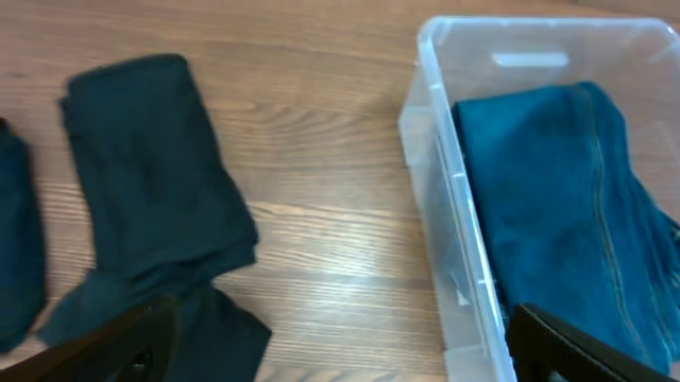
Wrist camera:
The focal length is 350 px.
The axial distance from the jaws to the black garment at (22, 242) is 18.6 cm.
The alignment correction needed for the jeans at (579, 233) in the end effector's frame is 23.2 cm to the right and 11.2 cm down.
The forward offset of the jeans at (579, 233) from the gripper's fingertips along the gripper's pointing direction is 21.2 cm.
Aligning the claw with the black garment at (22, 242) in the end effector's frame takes 28.9 cm to the left and 10.5 cm down.
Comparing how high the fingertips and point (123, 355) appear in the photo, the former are higher.
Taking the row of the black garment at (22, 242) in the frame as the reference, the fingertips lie below it.
